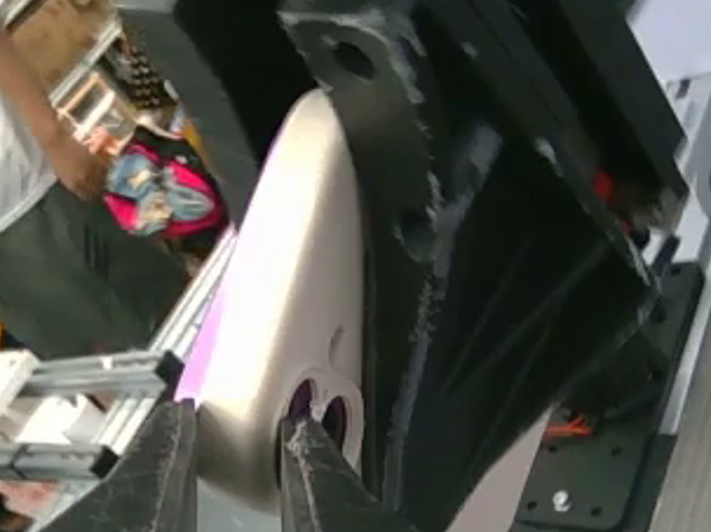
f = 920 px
Query: How far away from the viewer does the surface at <508, 118> sit? Answer in a sentence.
Result: Looking through the camera, the surface at <508, 118> is about 15.1 centimetres away.
Query: Quick one: depth of the surface at <78, 29>? Tell me briefly.
Result: The depth at the surface at <78, 29> is 415.9 centimetres.
Query: How far is the surface at <137, 158> away from the surface at <552, 460>? Answer in a sentence.
Result: In the real scene, the surface at <137, 158> and the surface at <552, 460> are separated by 263.4 centimetres, point to point.
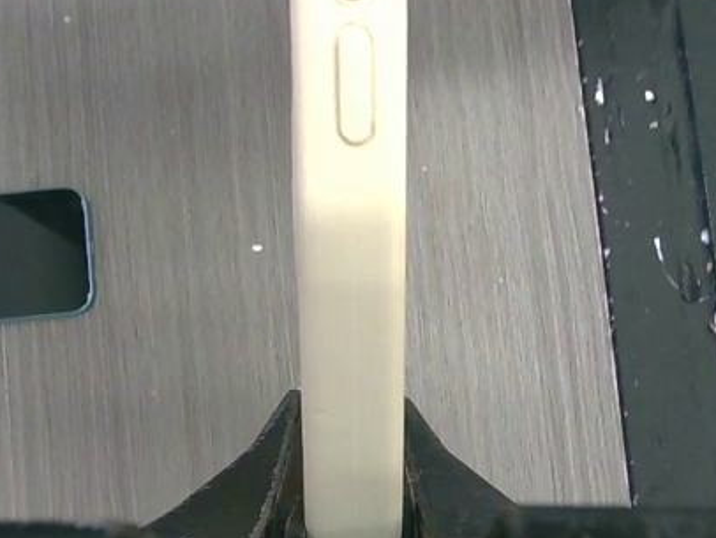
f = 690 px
Query: How far away from the viewer does the surface at <600, 433> sit? Answer in a sentence.
Result: Looking through the camera, the surface at <600, 433> is about 36.6 centimetres away.
Query: Quick one: depth of the surface at <455, 321>? Tell me briefly.
Result: The depth at the surface at <455, 321> is 37.6 centimetres.
Query: How far is the surface at <0, 66> away from the surface at <600, 433>? Answer in a sentence.
Result: In the real scene, the surface at <0, 66> and the surface at <600, 433> are separated by 39.2 centimetres, point to point.
